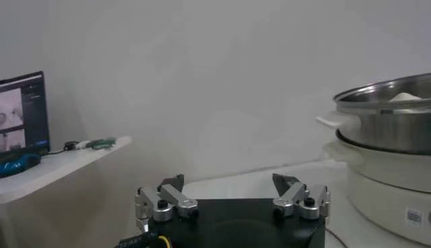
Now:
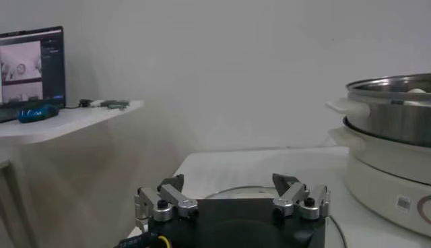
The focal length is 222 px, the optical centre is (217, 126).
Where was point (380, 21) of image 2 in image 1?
[355, 32]
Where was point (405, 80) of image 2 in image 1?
[391, 85]
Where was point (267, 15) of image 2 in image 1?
[246, 38]
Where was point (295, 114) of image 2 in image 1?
[287, 131]
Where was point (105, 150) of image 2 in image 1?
[96, 191]
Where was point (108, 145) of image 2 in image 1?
[99, 186]
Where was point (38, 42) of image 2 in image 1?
[18, 89]
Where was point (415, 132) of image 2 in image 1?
[411, 140]
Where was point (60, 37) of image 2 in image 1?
[41, 82]
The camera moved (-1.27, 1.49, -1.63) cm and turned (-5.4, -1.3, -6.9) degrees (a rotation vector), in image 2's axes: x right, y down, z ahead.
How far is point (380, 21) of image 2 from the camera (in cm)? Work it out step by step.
In image 1: (355, 32)
Lens distortion: small
With the camera's turn undone = (355, 32) rotated by (5.4, 1.3, 6.9) degrees = (380, 24)
Shift in y = 24 - 21 = 3 px, too small to triangulate
Depth by eye ≈ 59.9 cm
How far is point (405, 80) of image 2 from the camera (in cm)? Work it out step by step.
In image 1: (391, 85)
Lens distortion: small
With the camera's turn undone = (391, 85) rotated by (5.4, 1.3, 6.9) degrees = (408, 85)
Shift in y = 85 - 80 = 5 px, too small to triangulate
Depth by eye ≈ 48.5 cm
